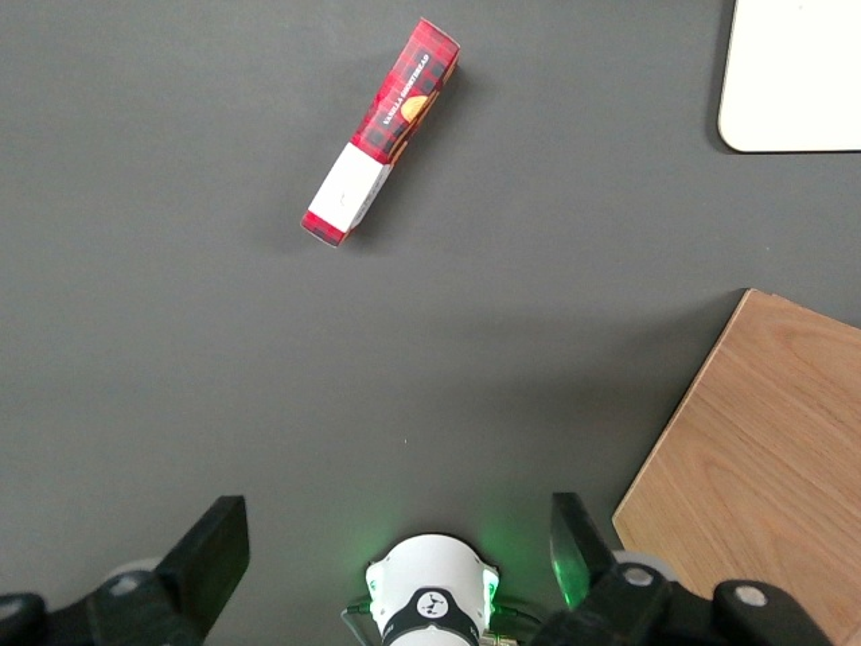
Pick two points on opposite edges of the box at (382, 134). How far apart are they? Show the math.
Physical size: about 20.9 cm
Opposite edges: (321, 238), (443, 33)
Size in the image = sqrt((443 - 321)^2 + (238 - 33)^2) = 239 px
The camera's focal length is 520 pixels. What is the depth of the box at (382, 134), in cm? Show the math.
Depth = focal length * physical size / size in the image = 520 * 20.9 / 239 = 45.5 cm
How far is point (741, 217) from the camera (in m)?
0.58
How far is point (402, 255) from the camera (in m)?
0.60
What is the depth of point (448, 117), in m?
0.55
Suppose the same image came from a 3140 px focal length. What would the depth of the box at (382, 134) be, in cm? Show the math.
Depth = focal length * physical size / size in the image = 3140 * 20.9 / 239 = 274.6 cm
